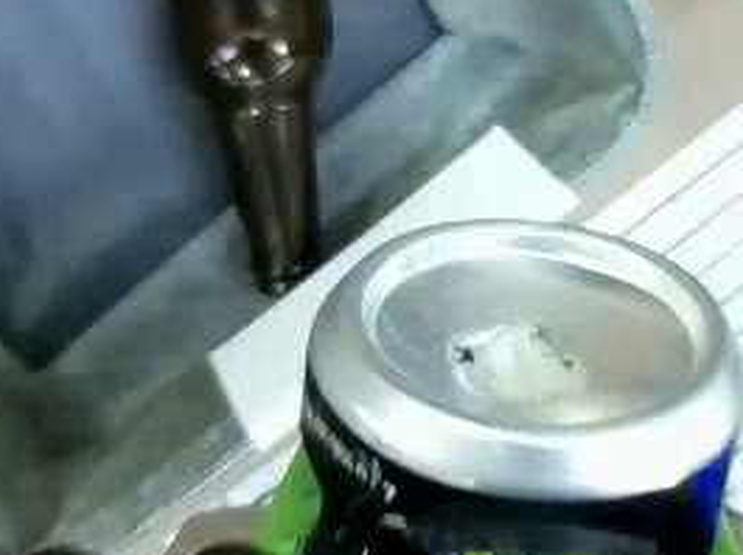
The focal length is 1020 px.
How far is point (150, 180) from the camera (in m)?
0.366
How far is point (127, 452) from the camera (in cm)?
34.6
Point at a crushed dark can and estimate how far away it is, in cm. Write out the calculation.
Location: (525, 388)
Opposite edges: (323, 500), (718, 526)
Span in the image = √((718 - 323)² + (526 - 500)²) = 396 px
True span ≈ 4.8 cm
Distance = focal length · true span / span in the image = 1020 · 4.8 / 396 = 12.4 cm
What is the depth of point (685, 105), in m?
0.432
